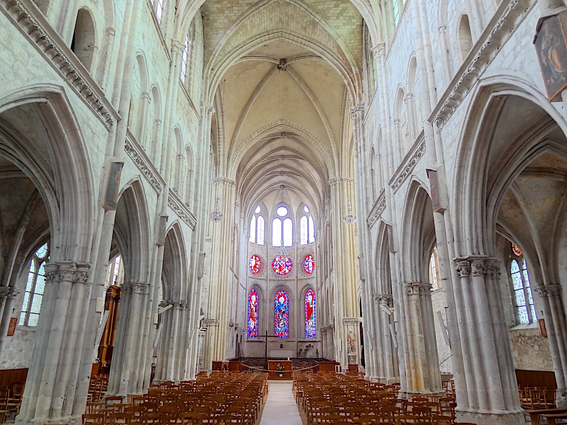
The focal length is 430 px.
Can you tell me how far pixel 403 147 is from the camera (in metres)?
16.2

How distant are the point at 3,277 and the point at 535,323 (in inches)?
838

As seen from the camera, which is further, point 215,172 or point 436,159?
point 215,172

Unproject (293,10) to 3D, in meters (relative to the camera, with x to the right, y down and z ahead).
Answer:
(0.56, -11.37, 24.36)

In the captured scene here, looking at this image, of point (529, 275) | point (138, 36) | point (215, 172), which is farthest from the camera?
point (215, 172)

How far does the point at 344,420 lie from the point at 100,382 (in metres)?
12.4

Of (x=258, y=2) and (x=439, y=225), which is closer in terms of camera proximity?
(x=439, y=225)

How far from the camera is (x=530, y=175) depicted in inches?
570

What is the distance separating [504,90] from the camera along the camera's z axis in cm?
883

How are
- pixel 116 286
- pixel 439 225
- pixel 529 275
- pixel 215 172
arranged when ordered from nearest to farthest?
1. pixel 439 225
2. pixel 529 275
3. pixel 116 286
4. pixel 215 172

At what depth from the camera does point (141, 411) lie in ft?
28.5

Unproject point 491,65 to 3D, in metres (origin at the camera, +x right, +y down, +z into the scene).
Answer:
(4.34, -3.07, 9.04)

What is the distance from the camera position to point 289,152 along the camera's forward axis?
40.1 meters

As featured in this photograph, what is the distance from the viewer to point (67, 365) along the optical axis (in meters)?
9.38

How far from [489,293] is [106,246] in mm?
9304

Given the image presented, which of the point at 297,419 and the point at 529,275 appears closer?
the point at 297,419

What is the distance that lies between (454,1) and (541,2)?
5.35 m

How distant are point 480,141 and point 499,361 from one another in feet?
16.0

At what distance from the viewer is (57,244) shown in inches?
401

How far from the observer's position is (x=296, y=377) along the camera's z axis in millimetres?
23172

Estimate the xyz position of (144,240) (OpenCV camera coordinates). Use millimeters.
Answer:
(-4780, 953, 14906)

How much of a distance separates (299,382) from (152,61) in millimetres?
14406

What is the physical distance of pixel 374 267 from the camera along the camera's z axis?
20.0 meters
